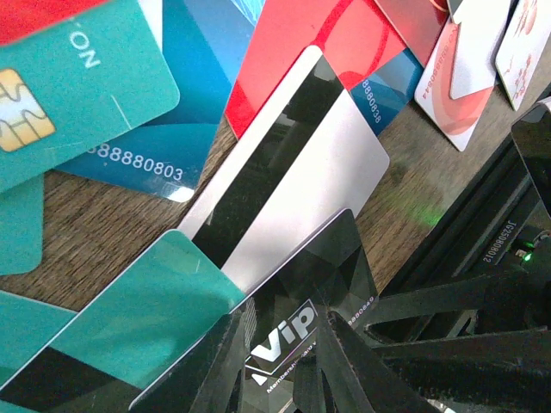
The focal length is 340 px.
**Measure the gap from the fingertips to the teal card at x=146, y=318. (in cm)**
I'd put it at 3.6 centimeters.

